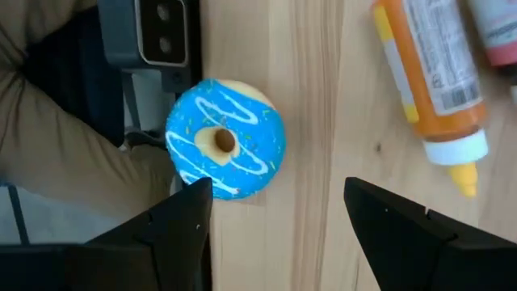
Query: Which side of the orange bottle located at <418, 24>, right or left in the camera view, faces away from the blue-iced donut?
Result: right
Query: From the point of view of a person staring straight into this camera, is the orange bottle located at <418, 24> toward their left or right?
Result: left
